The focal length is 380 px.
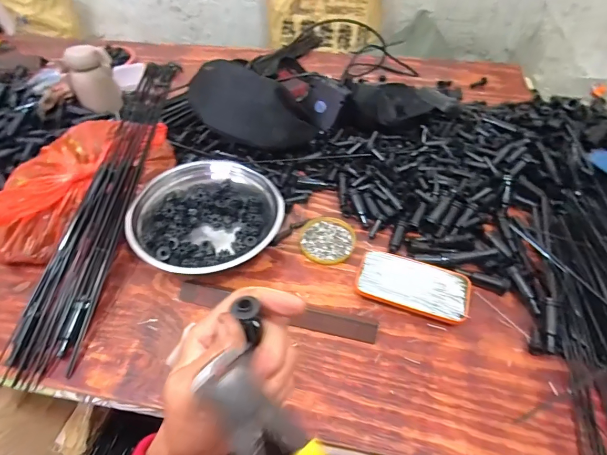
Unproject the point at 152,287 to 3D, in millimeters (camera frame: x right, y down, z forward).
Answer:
(-222, 88, 544)

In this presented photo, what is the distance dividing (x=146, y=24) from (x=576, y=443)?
2261mm

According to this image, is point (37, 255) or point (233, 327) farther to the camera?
point (37, 255)

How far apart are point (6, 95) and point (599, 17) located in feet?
5.042

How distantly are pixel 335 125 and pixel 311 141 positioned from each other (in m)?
0.053

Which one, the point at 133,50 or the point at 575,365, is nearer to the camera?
the point at 575,365

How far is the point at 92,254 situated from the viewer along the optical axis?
1.698ft

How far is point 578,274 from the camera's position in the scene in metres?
0.540

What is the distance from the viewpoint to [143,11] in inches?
73.14

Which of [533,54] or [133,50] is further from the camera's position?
[533,54]

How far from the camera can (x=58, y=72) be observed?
0.796m

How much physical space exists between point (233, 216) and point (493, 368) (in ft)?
1.345

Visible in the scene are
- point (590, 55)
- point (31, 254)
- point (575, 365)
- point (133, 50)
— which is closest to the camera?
point (575, 365)

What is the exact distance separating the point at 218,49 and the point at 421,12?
3.451ft

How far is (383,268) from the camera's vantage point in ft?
1.772

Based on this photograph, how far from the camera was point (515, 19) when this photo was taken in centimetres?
161.1

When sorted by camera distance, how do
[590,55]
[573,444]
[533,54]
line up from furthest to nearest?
[533,54] > [590,55] > [573,444]

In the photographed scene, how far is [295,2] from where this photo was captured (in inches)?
60.06

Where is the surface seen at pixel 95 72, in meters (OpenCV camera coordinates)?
(-0.417, -0.311, 0.738)

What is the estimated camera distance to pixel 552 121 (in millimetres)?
713

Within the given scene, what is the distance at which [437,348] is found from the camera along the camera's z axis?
0.482 m

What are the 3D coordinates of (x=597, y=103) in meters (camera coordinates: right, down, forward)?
(0.610, -0.259, 0.820)

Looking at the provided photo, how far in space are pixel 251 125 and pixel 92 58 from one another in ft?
1.199
